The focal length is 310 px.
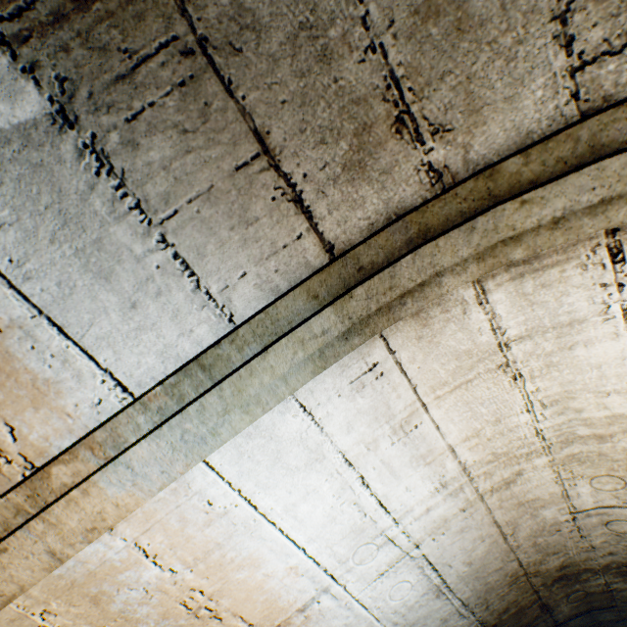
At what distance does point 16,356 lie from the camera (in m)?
0.76

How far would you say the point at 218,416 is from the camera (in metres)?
0.87

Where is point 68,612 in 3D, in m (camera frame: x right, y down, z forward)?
(-0.76, 0.93, 0.97)

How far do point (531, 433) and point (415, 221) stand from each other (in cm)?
96

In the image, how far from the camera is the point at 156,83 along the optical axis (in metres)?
0.68

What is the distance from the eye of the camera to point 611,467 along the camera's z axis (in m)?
1.21

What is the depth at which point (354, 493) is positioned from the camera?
3.78 feet

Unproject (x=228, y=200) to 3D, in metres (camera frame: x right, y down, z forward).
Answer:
(-0.21, -0.28, 0.78)

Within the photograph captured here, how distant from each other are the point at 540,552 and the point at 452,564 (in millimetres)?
474

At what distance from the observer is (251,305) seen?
87 centimetres

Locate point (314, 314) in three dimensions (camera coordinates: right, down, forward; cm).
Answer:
(0, 0, 86)

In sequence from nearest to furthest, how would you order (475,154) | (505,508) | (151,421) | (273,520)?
(475,154)
(151,421)
(273,520)
(505,508)

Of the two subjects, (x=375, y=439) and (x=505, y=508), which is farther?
(x=505, y=508)

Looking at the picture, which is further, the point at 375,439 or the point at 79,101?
the point at 375,439

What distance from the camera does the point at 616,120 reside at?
25.1 inches

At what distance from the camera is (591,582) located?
1637mm

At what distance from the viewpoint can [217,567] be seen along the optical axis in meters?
1.08

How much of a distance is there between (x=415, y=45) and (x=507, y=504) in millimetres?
1675

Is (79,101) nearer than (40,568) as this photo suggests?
Yes

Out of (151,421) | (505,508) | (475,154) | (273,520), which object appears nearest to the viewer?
(475,154)

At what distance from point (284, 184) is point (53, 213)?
1.73ft

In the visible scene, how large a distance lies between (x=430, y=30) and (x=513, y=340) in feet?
2.84

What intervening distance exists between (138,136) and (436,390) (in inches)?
44.2
